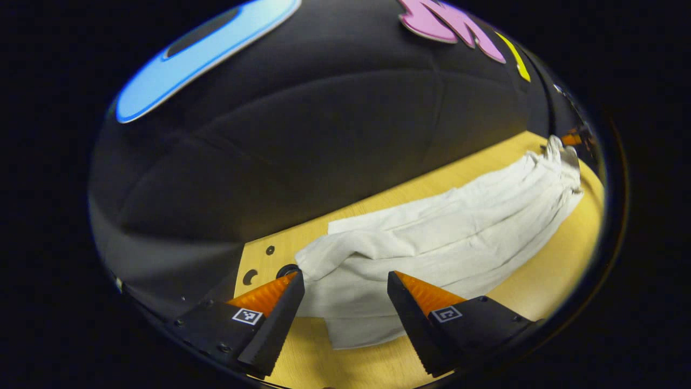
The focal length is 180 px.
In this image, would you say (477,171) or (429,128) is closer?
(429,128)

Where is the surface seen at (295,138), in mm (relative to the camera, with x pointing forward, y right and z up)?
(195, -61, 82)

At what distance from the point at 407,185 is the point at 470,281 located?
0.826 ft

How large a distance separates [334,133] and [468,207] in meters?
0.25

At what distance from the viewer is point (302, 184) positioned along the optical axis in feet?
0.87

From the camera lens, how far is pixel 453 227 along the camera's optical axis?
0.726 ft

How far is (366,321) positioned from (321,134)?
271 mm

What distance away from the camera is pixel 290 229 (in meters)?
0.35

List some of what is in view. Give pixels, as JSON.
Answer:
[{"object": "table", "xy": [544, 287]}]

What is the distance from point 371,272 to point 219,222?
283mm

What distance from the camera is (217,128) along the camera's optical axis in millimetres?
145

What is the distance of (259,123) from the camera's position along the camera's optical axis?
6.48 inches

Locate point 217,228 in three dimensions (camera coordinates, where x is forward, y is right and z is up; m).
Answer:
(0.273, -0.255, -0.071)

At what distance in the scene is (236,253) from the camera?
339mm

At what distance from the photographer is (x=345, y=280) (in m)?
0.22

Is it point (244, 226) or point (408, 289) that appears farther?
point (244, 226)

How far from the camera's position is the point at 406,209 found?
29.4 cm
